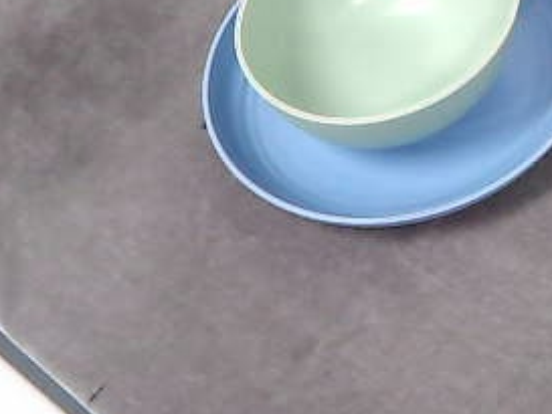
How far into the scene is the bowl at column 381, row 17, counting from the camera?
19.1 in.
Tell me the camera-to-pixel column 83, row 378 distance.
17.3 in.
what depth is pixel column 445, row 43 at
18.3 in.
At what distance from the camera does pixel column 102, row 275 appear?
18.5 in.
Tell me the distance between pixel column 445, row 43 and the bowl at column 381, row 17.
1.6 in.
